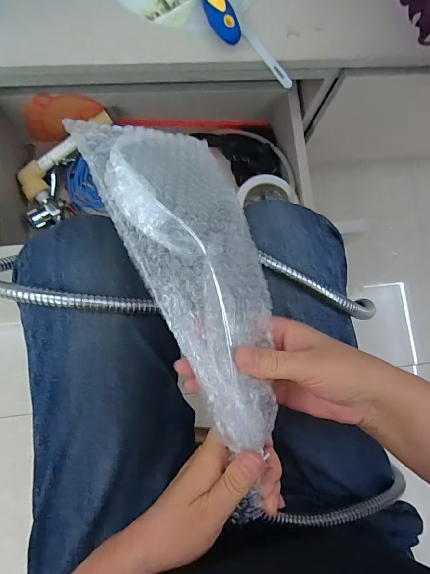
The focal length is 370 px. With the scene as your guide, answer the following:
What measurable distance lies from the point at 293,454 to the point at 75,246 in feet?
0.886

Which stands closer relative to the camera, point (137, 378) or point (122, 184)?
point (122, 184)

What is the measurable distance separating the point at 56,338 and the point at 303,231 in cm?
23.7

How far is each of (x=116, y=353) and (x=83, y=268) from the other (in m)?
0.077

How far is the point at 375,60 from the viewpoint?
1.690 ft

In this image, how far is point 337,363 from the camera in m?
0.254

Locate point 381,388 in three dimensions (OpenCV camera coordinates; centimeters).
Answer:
(11.9, 7.2, 25.8)

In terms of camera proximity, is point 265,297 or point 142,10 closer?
point 265,297

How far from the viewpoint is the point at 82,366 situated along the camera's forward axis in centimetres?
31.0

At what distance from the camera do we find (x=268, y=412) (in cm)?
25.2

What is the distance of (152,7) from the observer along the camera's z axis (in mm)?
498

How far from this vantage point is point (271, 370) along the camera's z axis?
242mm

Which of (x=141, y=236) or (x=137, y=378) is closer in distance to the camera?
(x=141, y=236)

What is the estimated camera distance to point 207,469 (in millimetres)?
254

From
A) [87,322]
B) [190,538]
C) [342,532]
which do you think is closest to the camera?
[190,538]

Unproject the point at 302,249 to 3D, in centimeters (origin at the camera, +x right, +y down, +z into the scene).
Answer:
(8.1, -3.4, 34.2)

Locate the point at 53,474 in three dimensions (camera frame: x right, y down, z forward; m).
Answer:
(-0.138, 0.160, 0.311)

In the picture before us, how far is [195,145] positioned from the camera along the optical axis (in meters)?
0.302

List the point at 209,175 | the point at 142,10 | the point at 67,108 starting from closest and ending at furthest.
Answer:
1. the point at 209,175
2. the point at 142,10
3. the point at 67,108

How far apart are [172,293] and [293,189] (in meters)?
0.458

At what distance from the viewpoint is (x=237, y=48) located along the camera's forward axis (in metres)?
0.500

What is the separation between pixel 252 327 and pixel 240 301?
2.2 cm

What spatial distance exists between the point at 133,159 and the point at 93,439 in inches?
8.98
